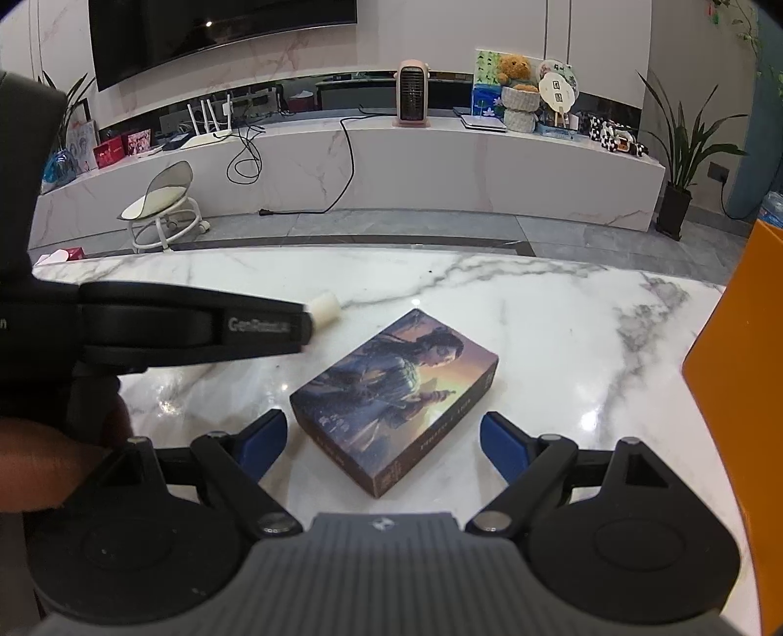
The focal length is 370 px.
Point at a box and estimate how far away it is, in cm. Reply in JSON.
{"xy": [379, 409], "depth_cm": 15.6}
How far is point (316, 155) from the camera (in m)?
1.147
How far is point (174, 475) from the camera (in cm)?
8.1
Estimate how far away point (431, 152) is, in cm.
112.2
